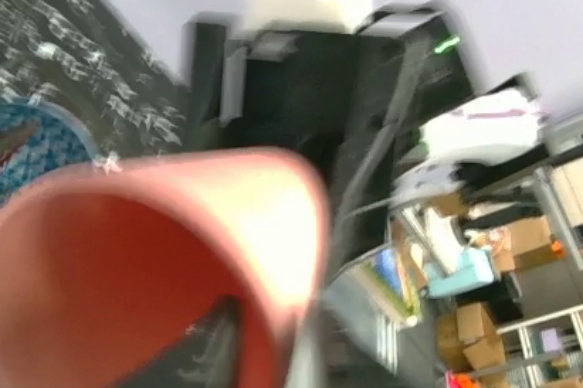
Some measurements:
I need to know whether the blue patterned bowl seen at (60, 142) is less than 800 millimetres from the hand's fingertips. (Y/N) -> Y
